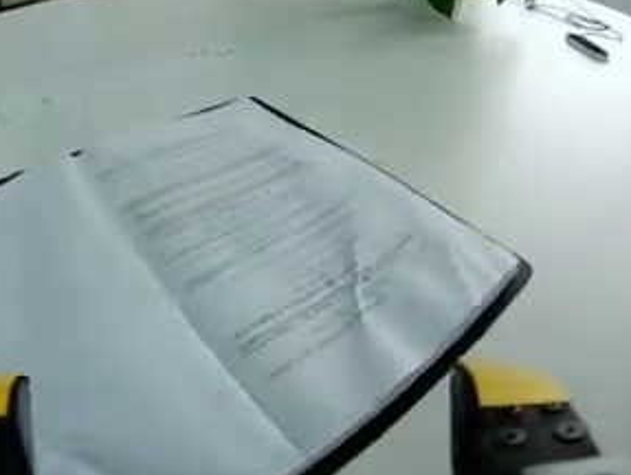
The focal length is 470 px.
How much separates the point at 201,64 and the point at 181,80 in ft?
0.172

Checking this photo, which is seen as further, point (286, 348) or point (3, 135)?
point (3, 135)

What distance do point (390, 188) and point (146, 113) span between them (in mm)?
250

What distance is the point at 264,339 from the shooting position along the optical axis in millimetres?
228

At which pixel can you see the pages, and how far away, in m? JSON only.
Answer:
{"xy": [194, 275], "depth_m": 0.254}

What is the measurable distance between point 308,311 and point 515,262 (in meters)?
0.139

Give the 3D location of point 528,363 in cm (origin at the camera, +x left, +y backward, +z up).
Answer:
(-12.4, -24.1, -7.6)

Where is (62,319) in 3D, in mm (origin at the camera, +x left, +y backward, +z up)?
(134, -223, -49)

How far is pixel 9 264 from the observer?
245 millimetres

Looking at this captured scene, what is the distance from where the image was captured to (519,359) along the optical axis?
24.3cm

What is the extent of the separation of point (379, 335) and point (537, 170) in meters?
0.264

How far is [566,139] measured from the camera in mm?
454

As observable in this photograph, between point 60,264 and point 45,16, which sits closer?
point 60,264

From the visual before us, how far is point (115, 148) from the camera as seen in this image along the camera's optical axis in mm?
343

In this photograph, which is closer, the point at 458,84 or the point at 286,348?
the point at 286,348

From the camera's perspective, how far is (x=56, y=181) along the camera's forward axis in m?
0.307

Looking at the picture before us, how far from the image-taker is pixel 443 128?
0.441 m

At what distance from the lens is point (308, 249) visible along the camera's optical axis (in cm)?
27.7
